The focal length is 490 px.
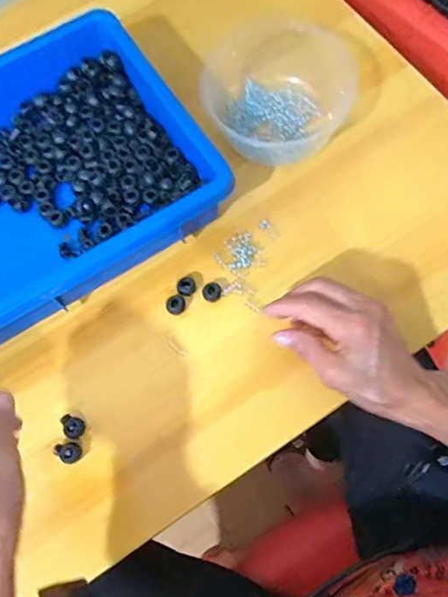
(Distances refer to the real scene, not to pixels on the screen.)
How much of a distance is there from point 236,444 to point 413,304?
0.197m

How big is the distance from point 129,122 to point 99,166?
0.055 m

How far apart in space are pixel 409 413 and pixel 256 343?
0.138 m

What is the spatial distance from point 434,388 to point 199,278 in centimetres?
21.9

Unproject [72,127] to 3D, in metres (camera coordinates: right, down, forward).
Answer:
(-0.145, -0.163, 0.506)

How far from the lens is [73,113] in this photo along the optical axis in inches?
20.02

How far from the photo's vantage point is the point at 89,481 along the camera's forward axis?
15.28 inches

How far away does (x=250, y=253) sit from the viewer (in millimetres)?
451

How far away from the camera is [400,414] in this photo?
13.65 inches

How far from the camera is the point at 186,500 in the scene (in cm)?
38.4

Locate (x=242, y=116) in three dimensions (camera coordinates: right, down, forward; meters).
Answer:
(0.019, -0.176, 0.501)

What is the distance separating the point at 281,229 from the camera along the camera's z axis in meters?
0.457

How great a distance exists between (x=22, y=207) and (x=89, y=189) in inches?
2.64

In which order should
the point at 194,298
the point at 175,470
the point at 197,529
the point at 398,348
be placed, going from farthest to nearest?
1. the point at 197,529
2. the point at 194,298
3. the point at 175,470
4. the point at 398,348

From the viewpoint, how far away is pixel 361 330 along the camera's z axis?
0.340m

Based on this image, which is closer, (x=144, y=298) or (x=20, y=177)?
(x=144, y=298)

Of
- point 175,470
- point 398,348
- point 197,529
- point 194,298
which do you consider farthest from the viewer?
point 197,529

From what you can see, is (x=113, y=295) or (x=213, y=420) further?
(x=113, y=295)

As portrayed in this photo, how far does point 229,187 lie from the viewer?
428mm

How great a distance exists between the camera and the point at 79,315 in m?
0.446

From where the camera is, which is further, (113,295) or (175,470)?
(113,295)

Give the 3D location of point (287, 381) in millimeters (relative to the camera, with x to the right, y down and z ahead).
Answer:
(53, 70, 406)

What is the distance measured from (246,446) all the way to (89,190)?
0.885ft
